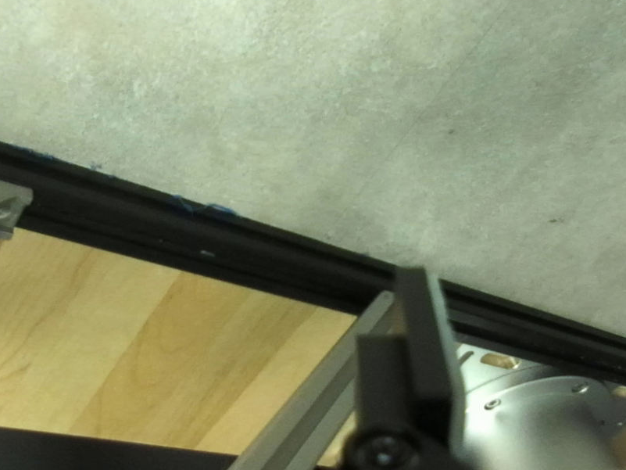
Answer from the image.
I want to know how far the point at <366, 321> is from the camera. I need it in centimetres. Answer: about 34.7 centimetres
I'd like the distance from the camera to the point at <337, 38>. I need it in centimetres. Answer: about 28.7 centimetres
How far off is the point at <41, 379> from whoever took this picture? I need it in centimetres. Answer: about 37.2 centimetres
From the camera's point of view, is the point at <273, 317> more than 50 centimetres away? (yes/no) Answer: no
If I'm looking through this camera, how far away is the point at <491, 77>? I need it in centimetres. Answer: about 31.7 centimetres
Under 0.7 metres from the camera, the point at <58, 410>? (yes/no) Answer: yes
